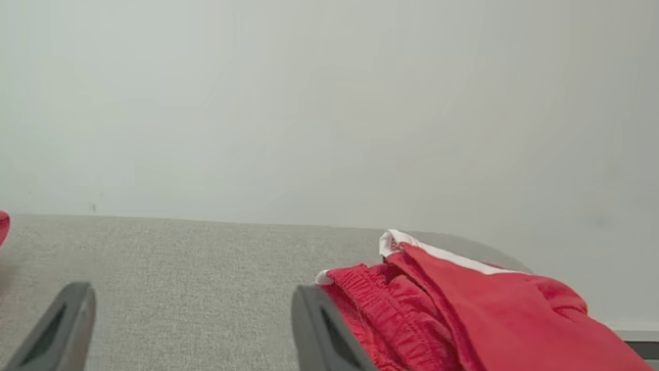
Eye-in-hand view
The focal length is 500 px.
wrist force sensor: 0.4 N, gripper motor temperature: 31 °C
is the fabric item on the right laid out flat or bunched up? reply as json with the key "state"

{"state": "bunched up"}

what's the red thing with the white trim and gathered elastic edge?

It's a piece of red clothing, and it looks like a pair of shorts.

Tell me the distance from the viewpoint to pixel (418, 284). Round it.

Roughly 12 inches

Depth to the shorts near (507, 349), please. Round it.

Roughly 10 inches

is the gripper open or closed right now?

The gripper is open.

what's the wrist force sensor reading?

The wrist force sensor reads 0.4 N.

